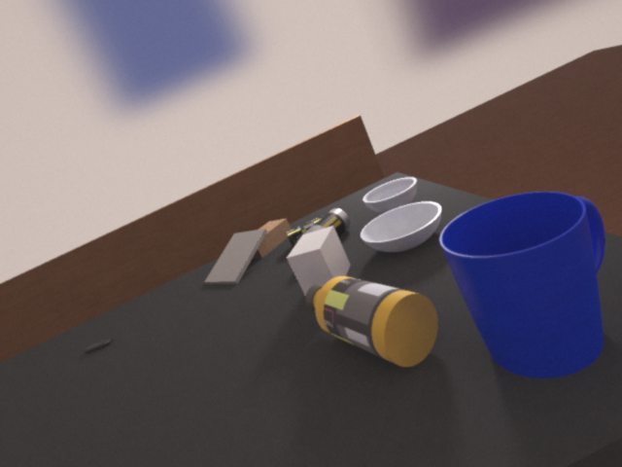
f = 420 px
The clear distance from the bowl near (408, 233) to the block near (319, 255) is 28 mm.
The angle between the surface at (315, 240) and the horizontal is 0°.
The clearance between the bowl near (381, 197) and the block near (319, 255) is 123 mm.
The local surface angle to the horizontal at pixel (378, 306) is 23°.
